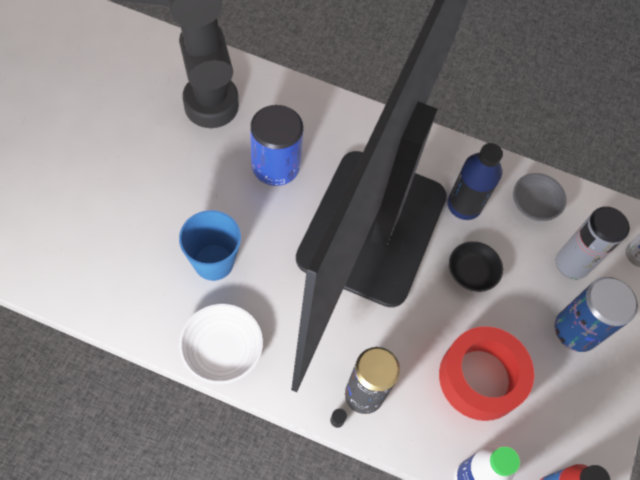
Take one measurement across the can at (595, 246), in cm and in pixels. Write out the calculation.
Physical size ≈ 5.2 cm
Edges: (578, 229), (605, 256)
Size in the image = √((605 − 578)² + (256 − 229)²) = 38 px
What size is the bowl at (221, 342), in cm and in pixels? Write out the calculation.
Physical size ≈ 10.6 cm
Edges: (192, 372), (249, 315)
Size in the image = √((249 − 192)² + (372 − 315)²) = 81 px
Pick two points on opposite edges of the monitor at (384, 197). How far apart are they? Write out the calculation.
Physical size ≈ 16.8 cm
Edges: (335, 173), (436, 222)
Size in the image = √((436 − 335)² + (222 − 173)²) = 112 px
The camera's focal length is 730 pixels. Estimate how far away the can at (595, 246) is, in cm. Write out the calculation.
Distance = focal length × physical size ÷ size in the image = 730 × 5.2 ÷ 38 = 99.9 cm
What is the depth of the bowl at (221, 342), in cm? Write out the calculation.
Distance = focal length × physical size ÷ size in the image = 730 × 10.6 ÷ 81 = 95.5 cm
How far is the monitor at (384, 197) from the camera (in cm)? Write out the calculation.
Distance = focal length × physical size ÷ size in the image = 730 × 16.8 ÷ 112 = 109.5 cm
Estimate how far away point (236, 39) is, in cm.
222.3
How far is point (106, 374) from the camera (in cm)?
176.0
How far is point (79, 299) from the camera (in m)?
1.003
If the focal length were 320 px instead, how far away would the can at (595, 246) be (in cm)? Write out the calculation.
Distance = focal length × physical size ÷ size in the image = 320 × 5.2 ÷ 38 = 43.8 cm
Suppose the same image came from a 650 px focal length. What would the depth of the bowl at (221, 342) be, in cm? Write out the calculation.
Distance = focal length × physical size ÷ size in the image = 650 × 10.6 ÷ 81 = 85.1 cm
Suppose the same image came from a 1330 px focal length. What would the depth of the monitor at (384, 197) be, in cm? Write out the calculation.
Distance = focal length × physical size ÷ size in the image = 1330 × 16.8 ÷ 112 = 199.5 cm
